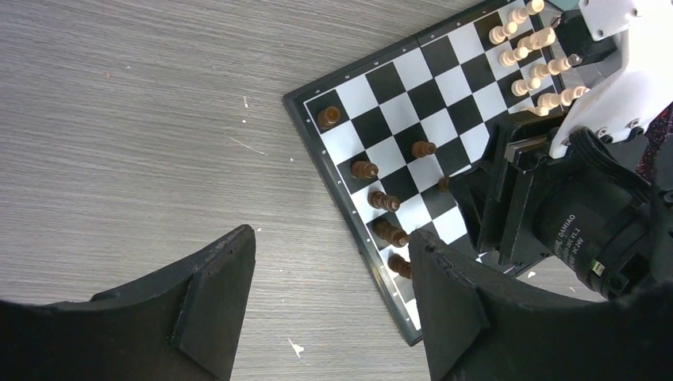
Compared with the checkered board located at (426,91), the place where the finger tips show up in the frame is lower.
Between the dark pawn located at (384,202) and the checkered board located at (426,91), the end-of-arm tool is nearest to the dark pawn.
